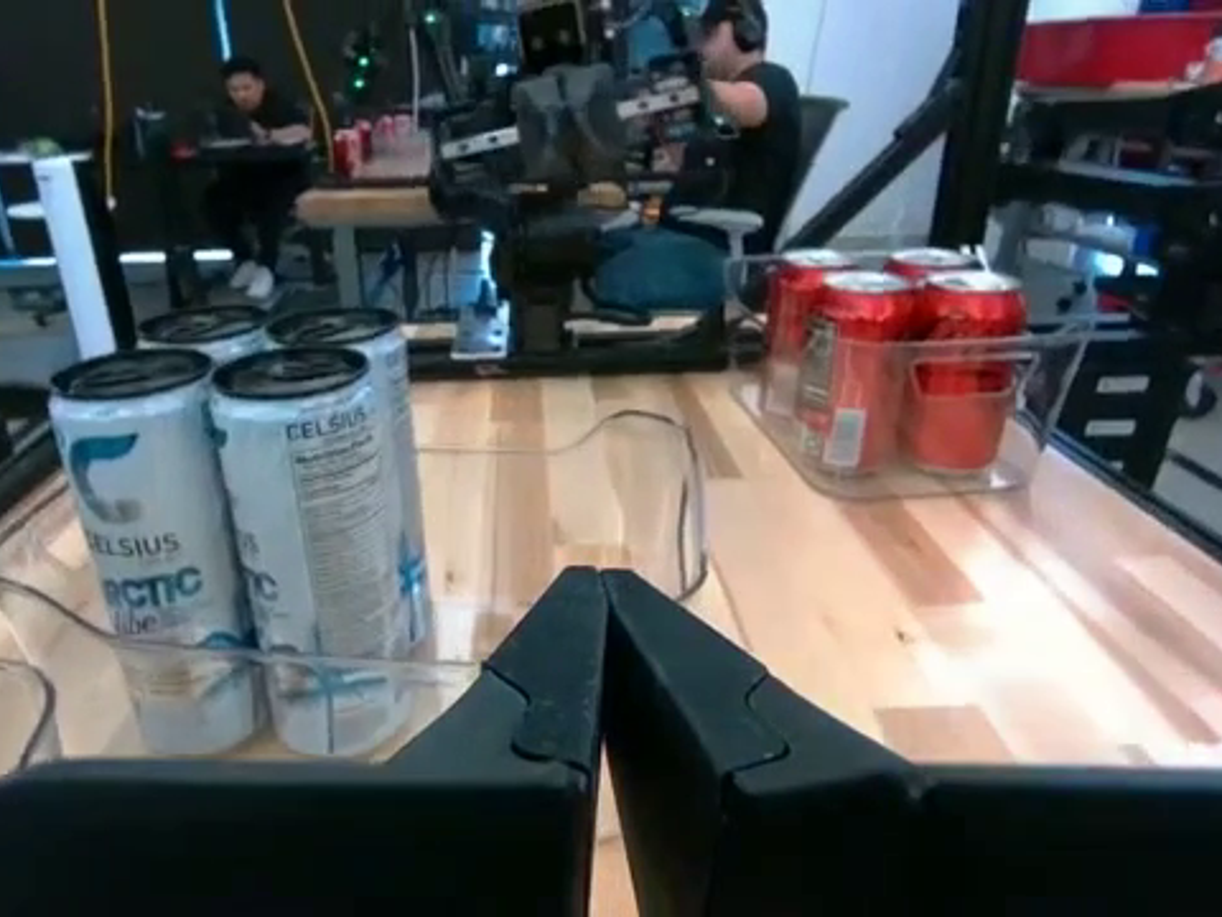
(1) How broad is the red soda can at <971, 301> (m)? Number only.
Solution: 0.061
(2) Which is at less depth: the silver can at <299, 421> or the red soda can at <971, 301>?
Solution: silver can
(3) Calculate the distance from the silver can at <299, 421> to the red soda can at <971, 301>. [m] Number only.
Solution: 0.414
